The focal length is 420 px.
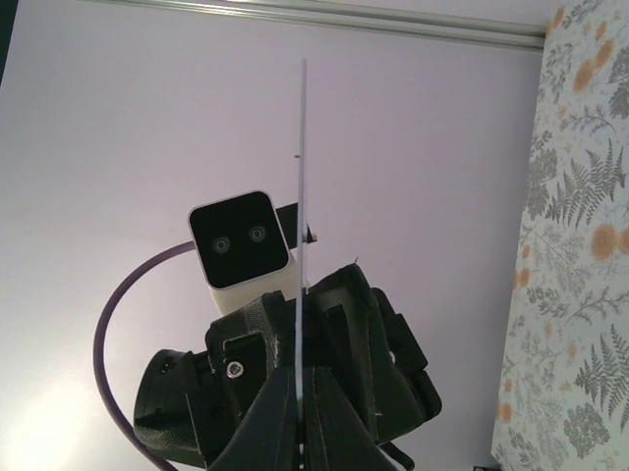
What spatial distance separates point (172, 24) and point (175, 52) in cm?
5.4

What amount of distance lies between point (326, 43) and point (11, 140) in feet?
1.96

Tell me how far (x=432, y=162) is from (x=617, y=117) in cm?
28.0

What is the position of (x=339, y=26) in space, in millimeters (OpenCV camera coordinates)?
(43, -369, 744)

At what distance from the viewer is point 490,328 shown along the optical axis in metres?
0.71

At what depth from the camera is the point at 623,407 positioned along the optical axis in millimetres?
410

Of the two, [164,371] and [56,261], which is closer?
[164,371]

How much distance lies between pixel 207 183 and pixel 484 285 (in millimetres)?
501

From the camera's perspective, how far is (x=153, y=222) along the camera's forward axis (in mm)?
728

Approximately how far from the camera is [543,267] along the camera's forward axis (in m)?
0.59

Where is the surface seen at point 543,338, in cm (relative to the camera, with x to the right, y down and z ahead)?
(30.3, 13.6, 56.6)

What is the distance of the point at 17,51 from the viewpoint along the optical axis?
0.75m

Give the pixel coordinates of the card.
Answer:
[303, 177]

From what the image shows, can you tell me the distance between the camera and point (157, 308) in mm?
712

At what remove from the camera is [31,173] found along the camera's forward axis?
737 mm

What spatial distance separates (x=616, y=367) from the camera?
0.43m

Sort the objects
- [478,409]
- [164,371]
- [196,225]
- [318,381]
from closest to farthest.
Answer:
[318,381], [196,225], [164,371], [478,409]
